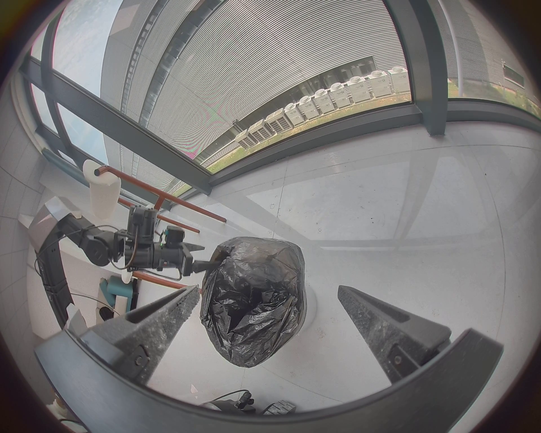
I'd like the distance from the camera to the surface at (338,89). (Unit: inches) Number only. 16.3
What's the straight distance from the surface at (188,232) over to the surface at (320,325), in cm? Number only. 117.6
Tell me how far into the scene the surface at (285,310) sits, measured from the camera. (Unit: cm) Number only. 20.0
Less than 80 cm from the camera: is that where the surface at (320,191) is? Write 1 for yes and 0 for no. 1
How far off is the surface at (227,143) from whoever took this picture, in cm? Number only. 81.2
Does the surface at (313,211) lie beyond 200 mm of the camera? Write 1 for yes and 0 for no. 1
